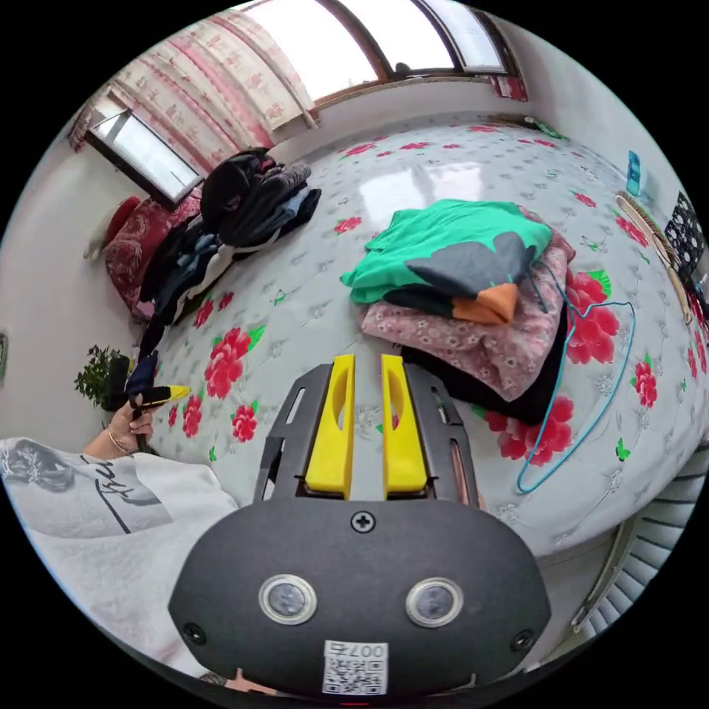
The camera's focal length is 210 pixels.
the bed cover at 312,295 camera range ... 448 mm
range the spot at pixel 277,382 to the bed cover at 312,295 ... 205 mm
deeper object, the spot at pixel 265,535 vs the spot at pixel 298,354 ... the spot at pixel 298,354
